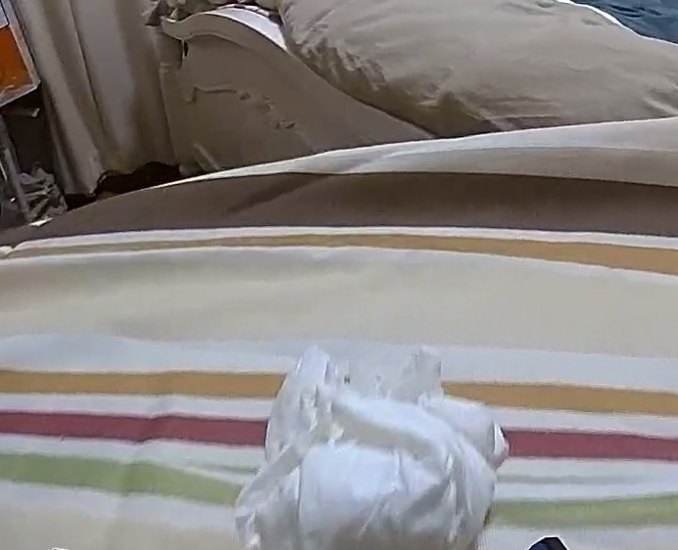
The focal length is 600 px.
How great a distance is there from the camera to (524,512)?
14.7 cm

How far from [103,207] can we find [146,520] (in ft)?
0.637

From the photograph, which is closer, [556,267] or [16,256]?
[556,267]

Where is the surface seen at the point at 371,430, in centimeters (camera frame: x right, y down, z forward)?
(0.7, 3.1, 11.9)

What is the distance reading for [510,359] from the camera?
197mm

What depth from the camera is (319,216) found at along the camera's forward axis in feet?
0.900

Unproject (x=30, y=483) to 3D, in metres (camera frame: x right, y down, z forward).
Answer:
(-0.095, 0.062, 0.160)

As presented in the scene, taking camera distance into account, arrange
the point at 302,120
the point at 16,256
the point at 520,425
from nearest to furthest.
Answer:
the point at 520,425
the point at 16,256
the point at 302,120

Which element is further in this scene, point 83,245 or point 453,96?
point 453,96

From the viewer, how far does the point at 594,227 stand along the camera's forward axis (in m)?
0.262

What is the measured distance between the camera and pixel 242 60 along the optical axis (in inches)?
39.31

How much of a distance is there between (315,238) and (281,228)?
0.060ft

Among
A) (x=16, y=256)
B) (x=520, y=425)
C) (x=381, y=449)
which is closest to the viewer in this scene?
(x=381, y=449)

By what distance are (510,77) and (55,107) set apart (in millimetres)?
1525

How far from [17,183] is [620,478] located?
1.600 m

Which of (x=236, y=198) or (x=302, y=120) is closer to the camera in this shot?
(x=236, y=198)

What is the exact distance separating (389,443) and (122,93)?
5.986ft

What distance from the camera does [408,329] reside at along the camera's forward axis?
212 mm

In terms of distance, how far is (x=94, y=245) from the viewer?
0.274 metres

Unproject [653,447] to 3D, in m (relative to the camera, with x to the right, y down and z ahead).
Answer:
(0.098, 0.048, 0.161)

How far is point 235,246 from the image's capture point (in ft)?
0.857

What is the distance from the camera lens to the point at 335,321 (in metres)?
0.216

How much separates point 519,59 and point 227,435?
1.200ft
